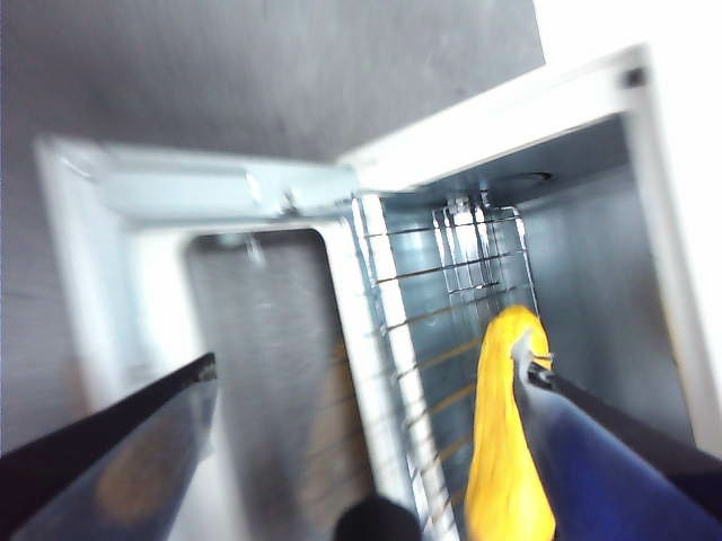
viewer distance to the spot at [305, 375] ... 29.8 cm
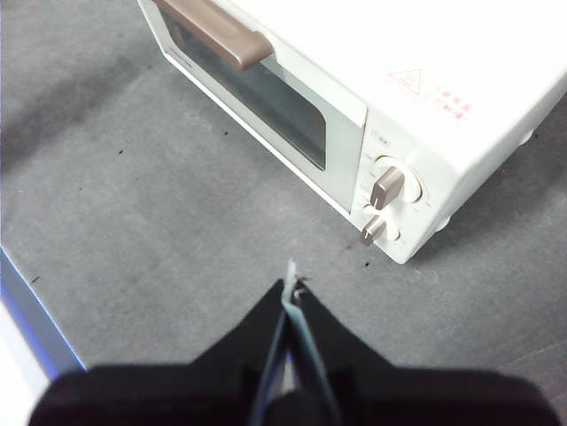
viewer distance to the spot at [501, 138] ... 21.0 cm
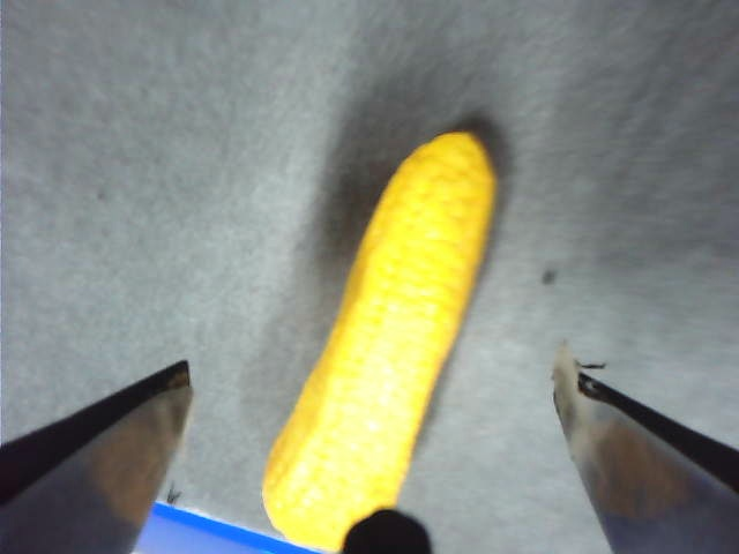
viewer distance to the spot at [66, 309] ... 19.1 cm
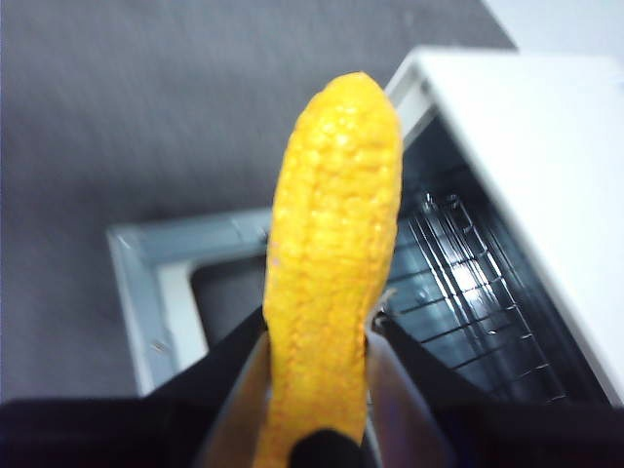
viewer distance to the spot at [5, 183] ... 31.0 cm
